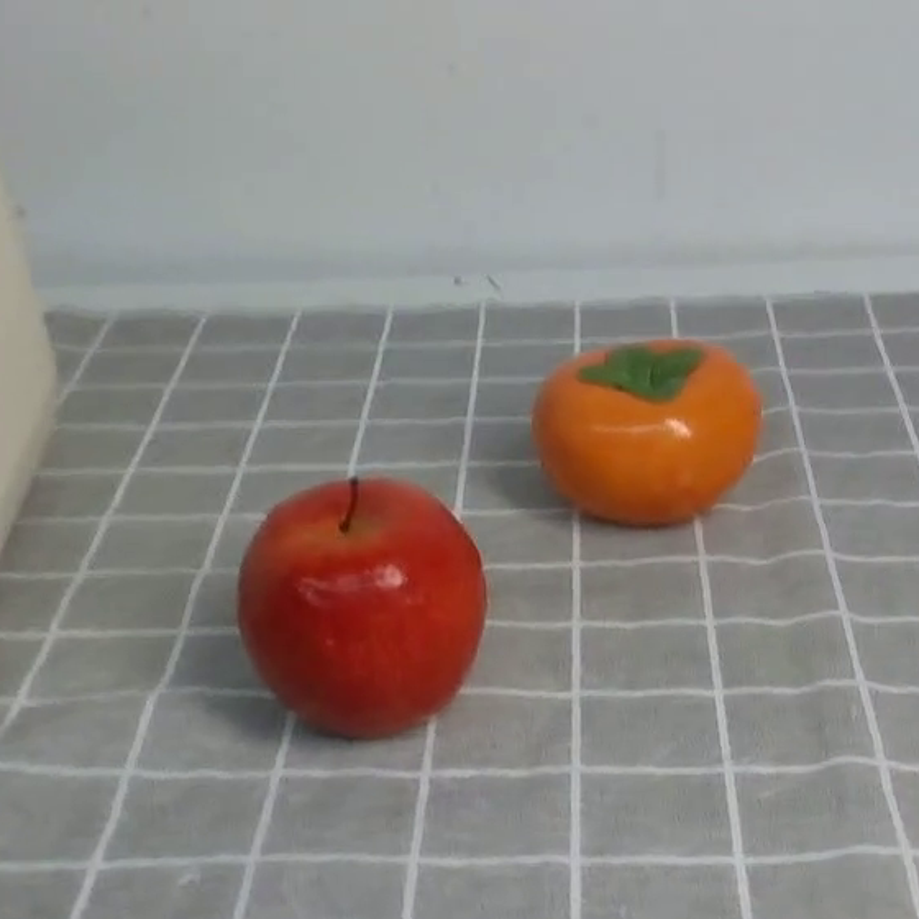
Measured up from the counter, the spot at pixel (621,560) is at 0.0 inches.
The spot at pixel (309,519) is 2.7 inches above the counter.
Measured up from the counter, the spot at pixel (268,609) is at 2.1 inches.
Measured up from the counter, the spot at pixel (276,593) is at 2.3 inches.
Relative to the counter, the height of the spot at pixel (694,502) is 0.6 inches.
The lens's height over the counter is 12.4 inches.
